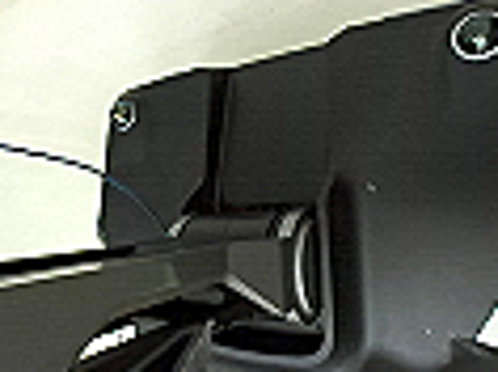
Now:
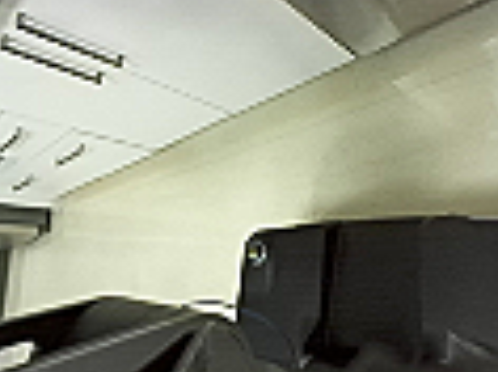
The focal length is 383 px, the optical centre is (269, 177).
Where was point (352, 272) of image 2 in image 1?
[246, 120]
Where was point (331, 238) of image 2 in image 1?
[219, 83]
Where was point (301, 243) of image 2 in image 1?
[180, 94]
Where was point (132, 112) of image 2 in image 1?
out of view
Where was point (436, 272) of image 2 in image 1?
[348, 87]
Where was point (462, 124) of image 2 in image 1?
out of view
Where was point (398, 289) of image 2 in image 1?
[302, 126]
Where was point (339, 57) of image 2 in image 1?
out of view
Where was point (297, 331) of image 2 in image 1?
[178, 199]
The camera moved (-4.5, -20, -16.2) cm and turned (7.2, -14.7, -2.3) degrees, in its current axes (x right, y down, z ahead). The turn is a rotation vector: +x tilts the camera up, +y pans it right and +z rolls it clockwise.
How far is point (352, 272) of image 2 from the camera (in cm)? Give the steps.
Same point in image 1: (246, 120)
Lens distortion: small
With the camera's turn undone = (246, 120) rotated by (-7.2, 14.7, 2.3) degrees = (346, 169)
Shift in y = 169 - 272 = -103 px
Pixels from centre = 169 - 177 = -8 px
Depth = (focal length × move down - pixels from centre × move ahead) / shift = (383 × (-20) - (-8) × (-16.2)) / (-103) = (-7660 - 129.6) / (-103) = -7789.6 / (-103) = 75.6 cm
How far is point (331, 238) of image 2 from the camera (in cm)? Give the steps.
Same point in image 1: (219, 83)
Lens distortion: small
With the camera's turn undone = (219, 83) rotated by (-7.2, 14.7, 2.3) degrees = (321, 133)
Shift in y = 133 - 238 = -105 px
Pixels from centre = 133 - 177 = -44 px
Depth = (focal length × move down - pixels from centre × move ahead) / shift = (383 × (-20) - (-44) × (-16.2)) / (-105) = (-7660 - 712.8) / (-105) = -8372.8 / (-105) = 79.7 cm
